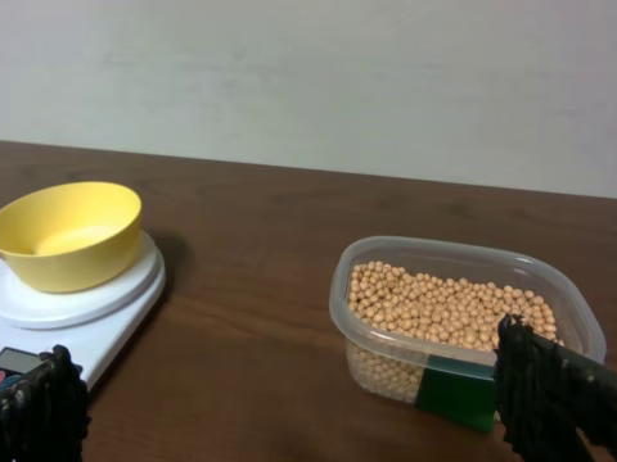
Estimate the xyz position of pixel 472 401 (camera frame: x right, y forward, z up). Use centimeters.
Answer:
(9.8, 25.9, -10.3)

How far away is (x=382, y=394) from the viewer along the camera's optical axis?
11.40 inches

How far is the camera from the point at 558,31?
1.621 feet

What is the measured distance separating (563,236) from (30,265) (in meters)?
0.530

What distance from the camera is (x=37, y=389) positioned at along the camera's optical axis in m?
0.074

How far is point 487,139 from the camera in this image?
56.7cm

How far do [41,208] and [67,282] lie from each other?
0.097 metres

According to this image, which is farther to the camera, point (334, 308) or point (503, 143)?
point (503, 143)

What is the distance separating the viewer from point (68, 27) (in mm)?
579

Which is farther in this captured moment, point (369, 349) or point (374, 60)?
point (374, 60)

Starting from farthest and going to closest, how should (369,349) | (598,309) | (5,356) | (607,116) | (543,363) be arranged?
(607,116) → (598,309) → (5,356) → (369,349) → (543,363)

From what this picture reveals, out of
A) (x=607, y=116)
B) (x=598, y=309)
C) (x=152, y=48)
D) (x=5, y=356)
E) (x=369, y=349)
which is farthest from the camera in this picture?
(x=152, y=48)

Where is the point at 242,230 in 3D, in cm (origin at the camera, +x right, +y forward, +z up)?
(-7.7, 47.7, 0.1)

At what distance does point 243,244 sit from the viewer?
17.74 inches

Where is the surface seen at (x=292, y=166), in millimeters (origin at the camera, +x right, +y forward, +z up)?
(-26, 634, 99)

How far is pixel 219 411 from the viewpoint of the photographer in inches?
10.92

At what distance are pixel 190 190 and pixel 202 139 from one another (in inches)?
4.61

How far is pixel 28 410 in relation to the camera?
70mm

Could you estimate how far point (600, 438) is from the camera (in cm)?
6.7

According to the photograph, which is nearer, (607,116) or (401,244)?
(401,244)

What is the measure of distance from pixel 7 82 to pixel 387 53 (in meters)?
0.605

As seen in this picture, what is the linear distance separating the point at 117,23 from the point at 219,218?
0.332 metres

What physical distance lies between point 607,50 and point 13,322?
2.142ft
